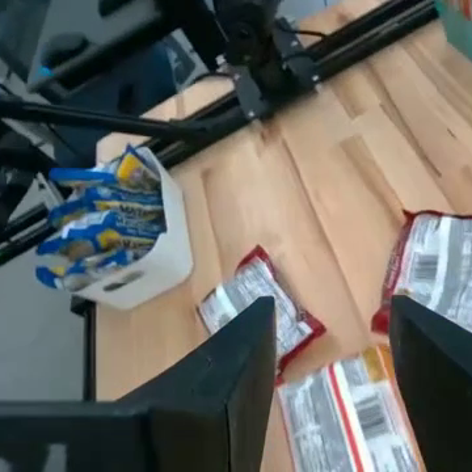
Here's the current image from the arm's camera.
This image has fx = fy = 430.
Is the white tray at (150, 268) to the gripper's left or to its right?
left
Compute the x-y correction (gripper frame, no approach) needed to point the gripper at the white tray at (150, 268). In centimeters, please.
left 18 cm; down 15 cm
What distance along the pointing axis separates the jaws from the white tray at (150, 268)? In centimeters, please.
roughly 36 cm
